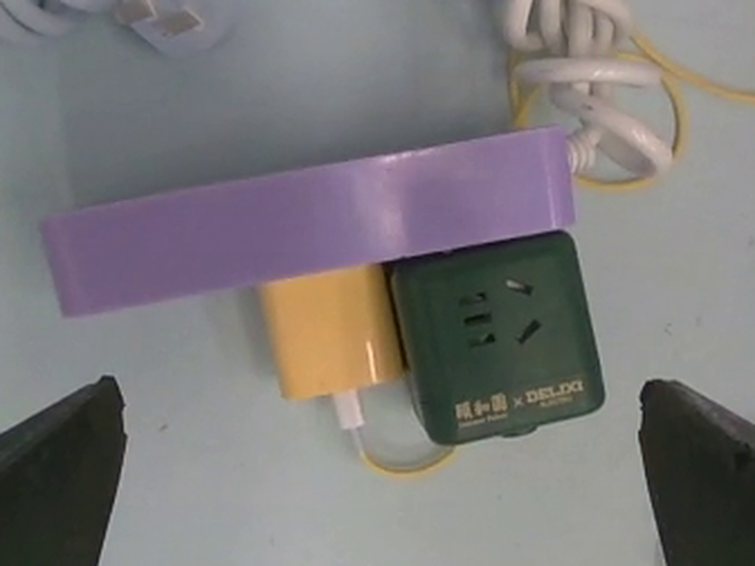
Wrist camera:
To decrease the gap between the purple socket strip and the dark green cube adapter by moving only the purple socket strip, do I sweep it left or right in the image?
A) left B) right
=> B
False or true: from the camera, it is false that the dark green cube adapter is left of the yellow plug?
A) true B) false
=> A
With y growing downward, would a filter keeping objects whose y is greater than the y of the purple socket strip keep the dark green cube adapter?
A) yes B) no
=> A
